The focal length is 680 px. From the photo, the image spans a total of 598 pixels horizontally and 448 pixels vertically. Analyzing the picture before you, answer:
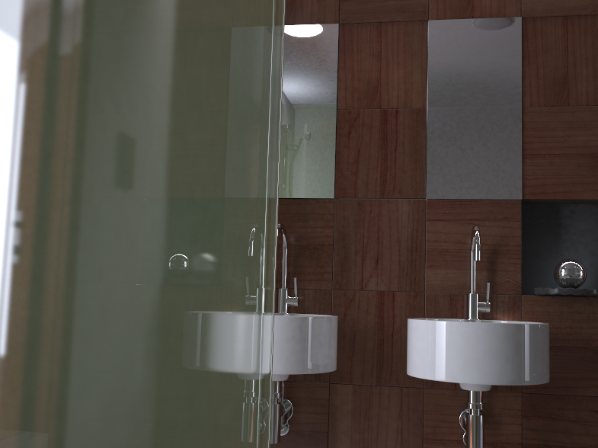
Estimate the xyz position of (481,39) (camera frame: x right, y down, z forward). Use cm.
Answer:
(63, -64, 234)

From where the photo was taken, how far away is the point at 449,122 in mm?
2319

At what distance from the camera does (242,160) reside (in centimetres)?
69

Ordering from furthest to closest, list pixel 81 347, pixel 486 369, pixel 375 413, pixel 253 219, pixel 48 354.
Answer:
pixel 375 413 → pixel 486 369 → pixel 253 219 → pixel 81 347 → pixel 48 354

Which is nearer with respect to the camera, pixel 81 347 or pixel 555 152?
pixel 81 347

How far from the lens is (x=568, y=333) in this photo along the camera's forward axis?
2176 millimetres

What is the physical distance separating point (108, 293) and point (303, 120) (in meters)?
2.06

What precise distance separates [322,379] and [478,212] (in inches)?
30.5

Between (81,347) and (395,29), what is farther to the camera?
(395,29)

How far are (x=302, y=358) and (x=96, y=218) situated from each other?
5.31ft

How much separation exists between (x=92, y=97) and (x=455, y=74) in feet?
6.93

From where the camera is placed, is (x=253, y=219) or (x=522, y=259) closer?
(x=253, y=219)

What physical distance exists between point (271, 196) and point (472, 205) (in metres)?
1.58

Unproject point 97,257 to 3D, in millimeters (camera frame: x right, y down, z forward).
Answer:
(-114, 19, 384)

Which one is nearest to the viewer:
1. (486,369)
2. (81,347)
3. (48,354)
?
(48,354)

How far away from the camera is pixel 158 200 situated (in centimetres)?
47

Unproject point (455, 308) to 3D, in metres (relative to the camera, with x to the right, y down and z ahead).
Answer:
(0.52, 0.28, 2.25)

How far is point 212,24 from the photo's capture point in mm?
589

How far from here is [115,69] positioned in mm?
405

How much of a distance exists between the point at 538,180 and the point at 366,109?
0.64 meters

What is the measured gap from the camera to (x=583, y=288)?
6.84ft

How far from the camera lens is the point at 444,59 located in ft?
7.71

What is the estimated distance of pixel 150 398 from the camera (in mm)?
462
